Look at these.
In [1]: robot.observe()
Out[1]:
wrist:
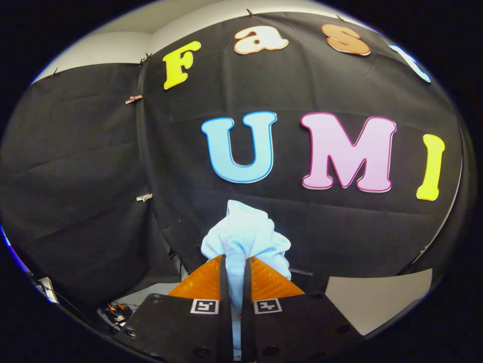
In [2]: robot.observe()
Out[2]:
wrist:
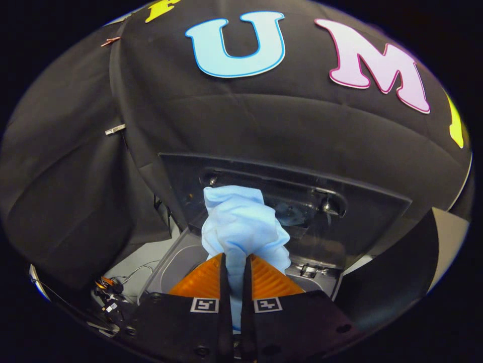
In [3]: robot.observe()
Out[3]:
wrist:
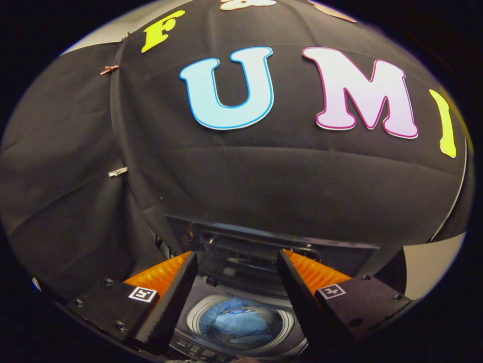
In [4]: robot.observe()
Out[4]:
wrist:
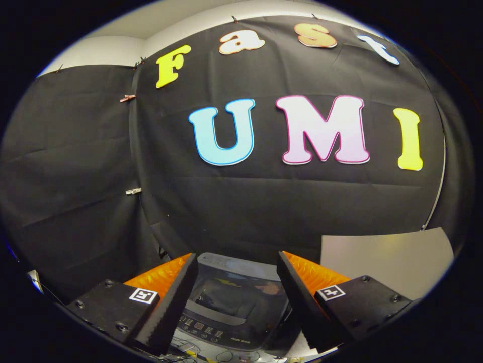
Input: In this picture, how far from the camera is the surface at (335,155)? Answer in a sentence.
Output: That's 21.8 inches.
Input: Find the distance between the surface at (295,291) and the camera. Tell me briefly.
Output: Estimated at 3.3 inches.
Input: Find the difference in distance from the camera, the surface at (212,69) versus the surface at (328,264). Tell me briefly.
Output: Just about 15.3 inches.
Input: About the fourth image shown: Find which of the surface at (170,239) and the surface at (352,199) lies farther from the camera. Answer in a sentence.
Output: The surface at (170,239) is further away.
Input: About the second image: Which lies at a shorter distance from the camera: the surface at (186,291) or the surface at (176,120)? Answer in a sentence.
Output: The surface at (186,291) is closer.
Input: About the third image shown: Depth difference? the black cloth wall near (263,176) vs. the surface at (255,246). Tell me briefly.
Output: by 11.9 inches
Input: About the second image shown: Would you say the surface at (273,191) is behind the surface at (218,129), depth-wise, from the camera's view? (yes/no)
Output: No.
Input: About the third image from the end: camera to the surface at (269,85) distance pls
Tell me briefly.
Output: Maybe 14.9 inches.
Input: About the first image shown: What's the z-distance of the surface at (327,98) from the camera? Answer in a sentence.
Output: It's about 17.3 inches away.
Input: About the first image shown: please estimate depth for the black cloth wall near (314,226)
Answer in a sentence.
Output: Its depth is about 24.1 inches.
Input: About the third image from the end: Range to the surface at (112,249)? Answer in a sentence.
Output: I'd estimate 30.6 inches.
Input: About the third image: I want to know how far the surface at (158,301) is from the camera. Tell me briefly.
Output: Close to 2.3 inches.
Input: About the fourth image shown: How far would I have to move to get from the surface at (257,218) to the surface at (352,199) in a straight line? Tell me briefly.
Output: About 17.3 inches apart.
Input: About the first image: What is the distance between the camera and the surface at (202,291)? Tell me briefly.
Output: 2.9 inches, roughly.
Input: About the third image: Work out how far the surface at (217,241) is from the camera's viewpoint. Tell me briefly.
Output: Close to 10.0 inches.
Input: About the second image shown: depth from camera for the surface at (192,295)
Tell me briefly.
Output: Estimated at 2.8 inches.
